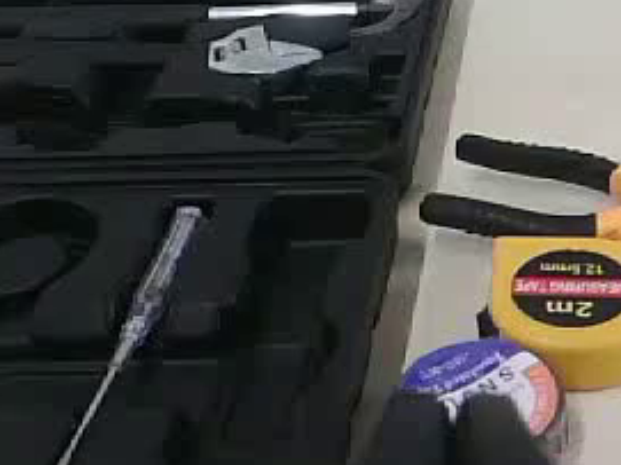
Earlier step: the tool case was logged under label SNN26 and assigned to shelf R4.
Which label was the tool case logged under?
The tool case was logged under label SNN26.
Guess how far the tape measure at (x=578, y=310) is from the lens. I need it in millimeters. Leave out the unit.
359
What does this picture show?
An open black tool case holding a clear-handled screwdriver and a silver tool sits beside a yellow measuring tape, black-handled pliers or a similar tool, and a roll of tape near the dark gripper fingers.
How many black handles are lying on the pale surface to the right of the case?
Two black handles
